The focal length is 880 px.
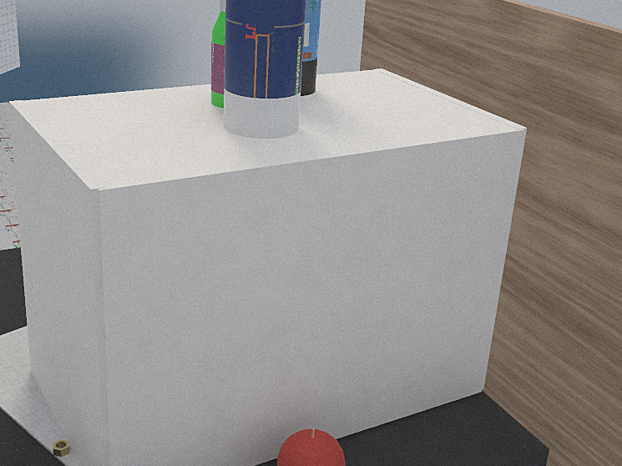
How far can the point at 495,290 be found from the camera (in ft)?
3.314

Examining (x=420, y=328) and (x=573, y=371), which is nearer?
(x=420, y=328)

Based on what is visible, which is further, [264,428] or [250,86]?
[264,428]

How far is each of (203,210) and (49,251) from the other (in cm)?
19.6

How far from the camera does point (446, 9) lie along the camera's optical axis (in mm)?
1290

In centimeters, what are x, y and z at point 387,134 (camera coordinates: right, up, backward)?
(7.8, 9.9, -89.0)

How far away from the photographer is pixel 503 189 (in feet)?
3.126

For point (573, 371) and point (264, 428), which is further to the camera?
point (573, 371)

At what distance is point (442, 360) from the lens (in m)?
1.010

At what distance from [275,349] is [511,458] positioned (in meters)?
0.298

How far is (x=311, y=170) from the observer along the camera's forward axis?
2.660 ft

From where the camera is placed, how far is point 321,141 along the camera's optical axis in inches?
33.77

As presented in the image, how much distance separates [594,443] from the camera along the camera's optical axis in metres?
1.140

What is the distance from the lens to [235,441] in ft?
2.926

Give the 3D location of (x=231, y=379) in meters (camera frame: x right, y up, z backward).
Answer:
(-0.077, -0.143, -0.858)

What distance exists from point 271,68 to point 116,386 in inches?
12.80

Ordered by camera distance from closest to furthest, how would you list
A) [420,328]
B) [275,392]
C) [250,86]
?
[250,86] → [275,392] → [420,328]

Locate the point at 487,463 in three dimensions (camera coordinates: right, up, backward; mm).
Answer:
(190, -248, -950)

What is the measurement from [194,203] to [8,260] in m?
0.664

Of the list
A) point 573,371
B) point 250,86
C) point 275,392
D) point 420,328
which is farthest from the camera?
point 573,371

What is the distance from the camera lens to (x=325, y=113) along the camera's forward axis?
948 mm

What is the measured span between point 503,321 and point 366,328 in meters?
0.410

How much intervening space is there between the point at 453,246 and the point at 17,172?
47.2 cm
